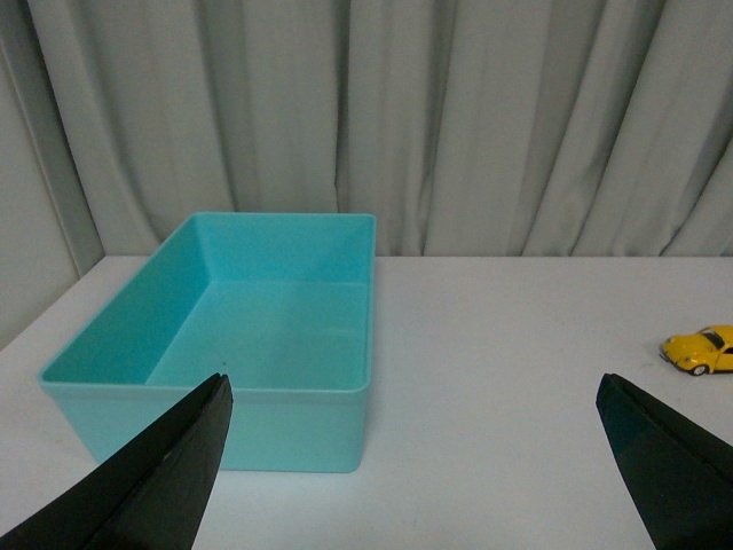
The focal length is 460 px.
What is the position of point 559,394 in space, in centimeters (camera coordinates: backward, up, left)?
(-45.4, -11.3, -19.3)

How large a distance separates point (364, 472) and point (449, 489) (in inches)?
2.73

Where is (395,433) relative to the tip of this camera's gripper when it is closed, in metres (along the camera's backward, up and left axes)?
(-0.307, -0.115, -0.018)

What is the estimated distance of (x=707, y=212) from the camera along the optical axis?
633mm

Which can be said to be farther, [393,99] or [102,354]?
[393,99]

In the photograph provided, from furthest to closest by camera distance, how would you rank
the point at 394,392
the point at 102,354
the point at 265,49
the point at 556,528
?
1. the point at 265,49
2. the point at 394,392
3. the point at 102,354
4. the point at 556,528

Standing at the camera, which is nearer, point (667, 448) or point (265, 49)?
point (667, 448)

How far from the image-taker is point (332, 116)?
0.56 metres

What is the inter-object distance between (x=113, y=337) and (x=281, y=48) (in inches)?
14.22

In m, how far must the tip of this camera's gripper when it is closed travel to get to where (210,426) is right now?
0.04

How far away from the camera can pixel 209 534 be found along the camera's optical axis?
0.33 meters

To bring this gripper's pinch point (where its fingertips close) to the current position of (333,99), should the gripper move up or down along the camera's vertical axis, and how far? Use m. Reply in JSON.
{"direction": "up", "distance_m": 0.241}

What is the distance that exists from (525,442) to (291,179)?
419mm

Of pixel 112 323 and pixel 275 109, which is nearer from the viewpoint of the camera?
pixel 112 323

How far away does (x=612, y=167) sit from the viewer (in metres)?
0.60

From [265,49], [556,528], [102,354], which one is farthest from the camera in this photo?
[265,49]

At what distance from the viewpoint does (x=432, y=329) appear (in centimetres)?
54.5

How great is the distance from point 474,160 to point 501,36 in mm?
144

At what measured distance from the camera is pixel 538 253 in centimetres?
67.2

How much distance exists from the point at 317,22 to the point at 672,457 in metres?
0.54

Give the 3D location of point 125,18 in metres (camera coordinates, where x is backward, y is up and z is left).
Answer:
(-0.509, 0.295, 0.270)

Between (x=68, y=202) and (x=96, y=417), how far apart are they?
1.269 feet

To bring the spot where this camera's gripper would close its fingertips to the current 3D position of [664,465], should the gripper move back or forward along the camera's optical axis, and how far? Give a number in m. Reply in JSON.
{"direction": "back", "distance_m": 0.021}

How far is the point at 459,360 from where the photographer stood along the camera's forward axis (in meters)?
0.49

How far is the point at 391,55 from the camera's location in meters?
0.52

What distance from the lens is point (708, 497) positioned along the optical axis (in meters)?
0.07

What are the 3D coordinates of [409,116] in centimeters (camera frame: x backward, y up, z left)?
(-55.4, 20.1, -5.3)
